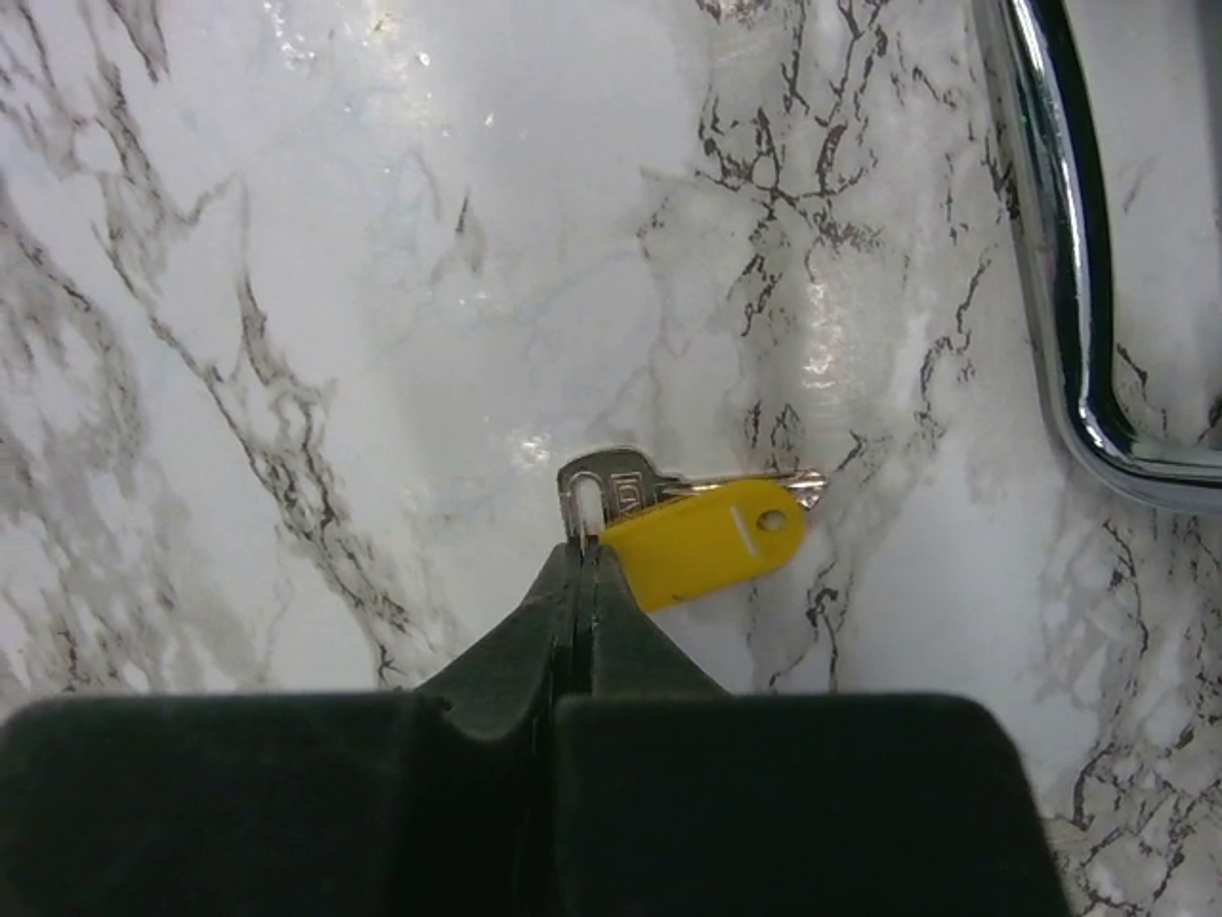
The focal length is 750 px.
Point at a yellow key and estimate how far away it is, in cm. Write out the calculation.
Pixel: (684, 549)
Edge pixels: (691, 498), (721, 587)
Apparent size = √((721 − 691)² + (587 − 498)²) = 94 px
Actual size ≈ 1.9 cm
Distance = focal length × actual size / apparent size = 750 × 1.9 / 94 = 15.2 cm
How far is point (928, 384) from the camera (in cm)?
14.0
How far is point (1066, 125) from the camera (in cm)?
11.5
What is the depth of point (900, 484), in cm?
14.6
